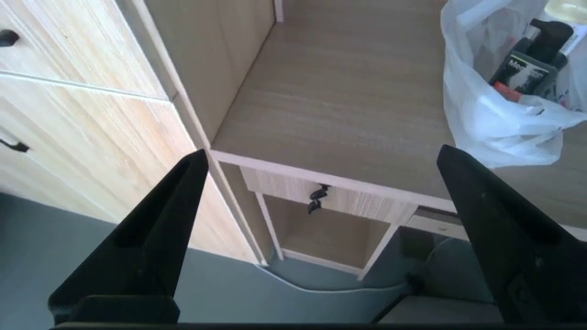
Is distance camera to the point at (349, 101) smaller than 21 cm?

no

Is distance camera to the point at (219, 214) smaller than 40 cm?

no

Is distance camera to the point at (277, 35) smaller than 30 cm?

no

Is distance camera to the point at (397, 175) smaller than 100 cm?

yes

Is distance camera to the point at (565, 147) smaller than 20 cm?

no

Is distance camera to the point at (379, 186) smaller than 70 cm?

yes

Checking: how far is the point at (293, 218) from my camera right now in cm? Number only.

91.9

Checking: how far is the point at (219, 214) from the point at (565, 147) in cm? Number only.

56.1

